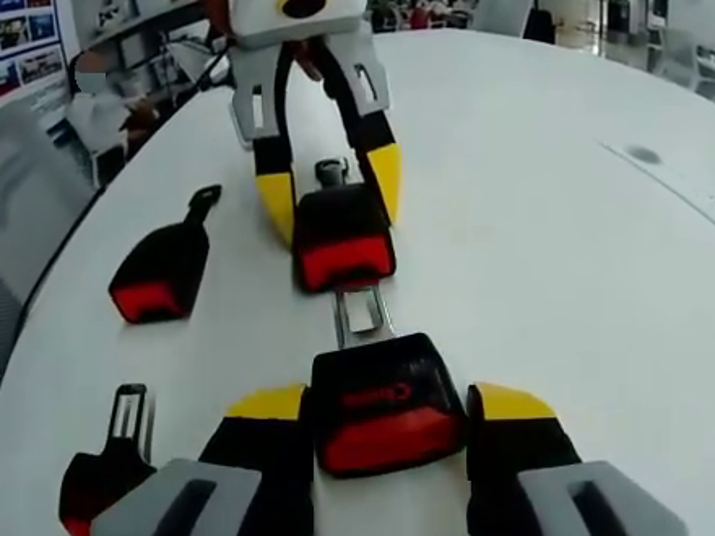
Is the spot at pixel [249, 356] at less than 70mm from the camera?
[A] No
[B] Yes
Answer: [A] No
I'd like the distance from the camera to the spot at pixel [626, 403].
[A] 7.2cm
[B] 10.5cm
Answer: [B] 10.5cm
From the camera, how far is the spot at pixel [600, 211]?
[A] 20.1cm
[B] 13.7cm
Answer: [A] 20.1cm
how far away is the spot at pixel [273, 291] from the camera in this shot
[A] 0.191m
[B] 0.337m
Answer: [A] 0.191m
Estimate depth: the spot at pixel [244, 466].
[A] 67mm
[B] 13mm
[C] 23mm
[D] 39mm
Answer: [A] 67mm
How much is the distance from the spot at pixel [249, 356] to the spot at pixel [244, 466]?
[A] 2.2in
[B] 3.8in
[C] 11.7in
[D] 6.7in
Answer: [B] 3.8in
